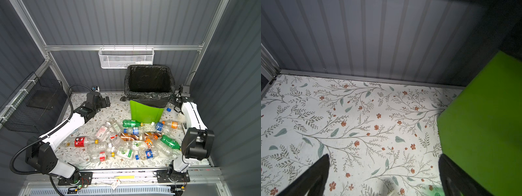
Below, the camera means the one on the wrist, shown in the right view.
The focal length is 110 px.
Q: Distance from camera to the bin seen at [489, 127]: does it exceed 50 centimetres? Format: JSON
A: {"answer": false}
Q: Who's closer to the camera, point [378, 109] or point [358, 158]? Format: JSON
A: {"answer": "point [358, 158]"}
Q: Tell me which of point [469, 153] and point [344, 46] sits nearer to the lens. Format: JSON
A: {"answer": "point [469, 153]"}
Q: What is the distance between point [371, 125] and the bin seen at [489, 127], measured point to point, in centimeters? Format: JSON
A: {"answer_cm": 28.7}
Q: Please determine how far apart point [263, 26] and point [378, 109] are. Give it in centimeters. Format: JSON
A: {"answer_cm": 43.3}
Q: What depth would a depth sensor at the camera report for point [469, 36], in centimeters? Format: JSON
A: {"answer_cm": 37.5}
